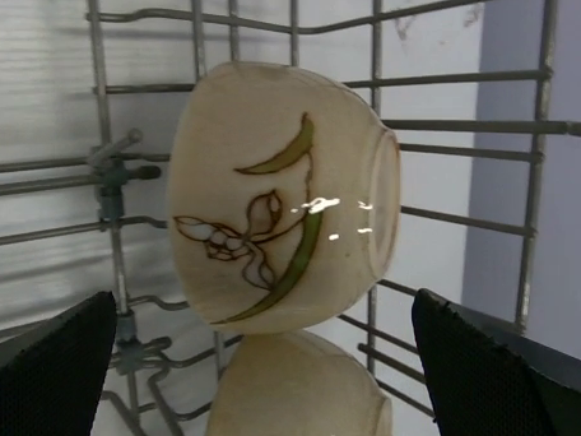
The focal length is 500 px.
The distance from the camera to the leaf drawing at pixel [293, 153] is 169 millimeters.
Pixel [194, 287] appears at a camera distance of 176 millimeters.
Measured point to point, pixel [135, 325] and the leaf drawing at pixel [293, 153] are 127 millimeters apart.
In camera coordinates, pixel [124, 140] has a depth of 218 millimeters.
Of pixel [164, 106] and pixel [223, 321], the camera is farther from pixel [164, 106].
